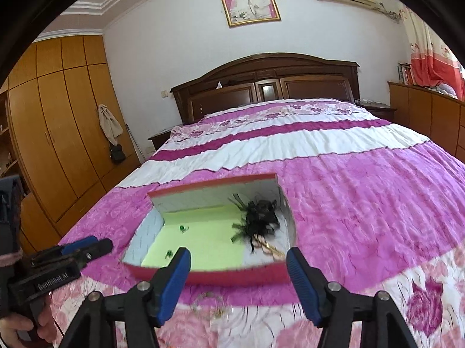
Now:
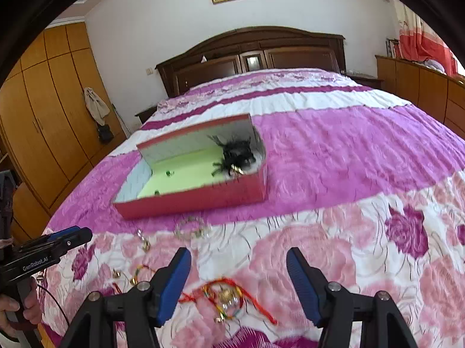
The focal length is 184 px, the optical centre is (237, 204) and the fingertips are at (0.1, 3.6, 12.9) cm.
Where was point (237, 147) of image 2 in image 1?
[259, 207]
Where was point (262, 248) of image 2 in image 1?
[285, 338]
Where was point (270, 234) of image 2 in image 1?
[295, 323]
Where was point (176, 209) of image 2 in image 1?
[193, 281]
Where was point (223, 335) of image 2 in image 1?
out of view
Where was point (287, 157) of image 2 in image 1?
[314, 225]
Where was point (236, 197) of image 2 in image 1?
[260, 279]
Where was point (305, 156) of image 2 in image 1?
[334, 225]
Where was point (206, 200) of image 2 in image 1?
[228, 280]
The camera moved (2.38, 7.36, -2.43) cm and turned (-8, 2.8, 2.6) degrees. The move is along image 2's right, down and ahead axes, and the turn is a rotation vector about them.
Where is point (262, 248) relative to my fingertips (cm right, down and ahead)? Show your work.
Same point in image 1: (285, 338)
Lens distortion: too large to triangulate
Depth by eye: about 20.6 cm
Right of the camera: about 2.8 cm
Down from the camera: about 5.1 cm
From the fingertips = (right, down, depth) - fingertips = (2.8, 5.1, 20.6) - (0.1, 3.6, 12.9) = (2.7, 1.5, 7.7) cm
Would the fingertips close on that exact spot? no
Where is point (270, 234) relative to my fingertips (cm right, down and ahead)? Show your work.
Same point in image 1: (295, 323)
Lens distortion: too large to triangulate
Depth by eye: about 21.7 cm
Right of the camera = (x - centre x) * depth / focal length = (270 - 237) * 21.7 / 184 = 3.9 cm
Down from the camera = (y - centre y) * depth / focal length = (234 - 204) * 21.7 / 184 = 3.5 cm
From the fingertips = (right, down, depth) - fingertips = (3.9, 3.5, 21.7) - (0.1, 3.6, 12.9) = (3.8, -0.1, 8.8) cm
Would the fingertips close on that exact spot? no
